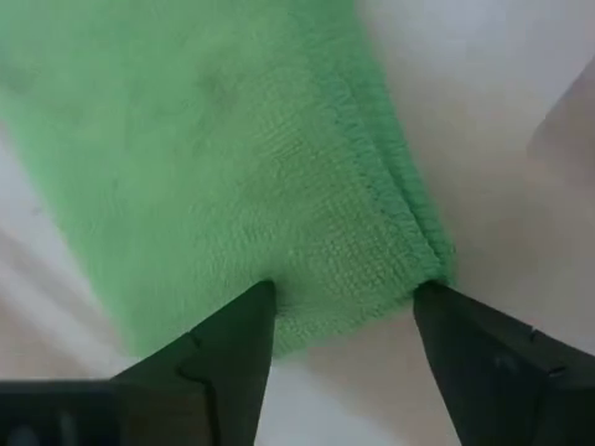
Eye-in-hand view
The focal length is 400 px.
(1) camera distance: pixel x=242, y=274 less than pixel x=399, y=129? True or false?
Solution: false
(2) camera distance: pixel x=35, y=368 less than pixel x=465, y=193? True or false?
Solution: false
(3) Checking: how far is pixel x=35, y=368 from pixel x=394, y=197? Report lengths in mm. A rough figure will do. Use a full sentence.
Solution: The Euclidean distance from pixel x=35, y=368 to pixel x=394, y=197 measures 144 millimetres.
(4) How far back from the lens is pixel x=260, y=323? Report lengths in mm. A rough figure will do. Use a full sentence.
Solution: The distance from the camera to pixel x=260, y=323 is 84 millimetres.
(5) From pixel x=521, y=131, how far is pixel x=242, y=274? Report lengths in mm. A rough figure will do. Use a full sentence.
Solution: Measured point to point, pixel x=521, y=131 and pixel x=242, y=274 are 80 millimetres apart.
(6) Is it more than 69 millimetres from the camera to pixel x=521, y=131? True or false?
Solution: true
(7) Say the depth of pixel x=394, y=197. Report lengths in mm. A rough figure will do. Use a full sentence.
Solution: From the lens, pixel x=394, y=197 is about 98 millimetres away.
